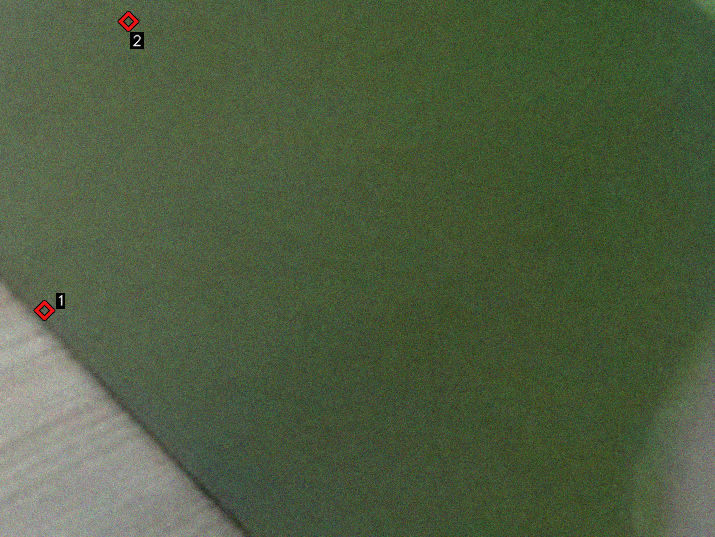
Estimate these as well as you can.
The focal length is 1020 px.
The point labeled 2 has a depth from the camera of 13.5 centimetres.
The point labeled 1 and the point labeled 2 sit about 8.4 centimetres from each other.
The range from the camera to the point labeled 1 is 20.0 centimetres.
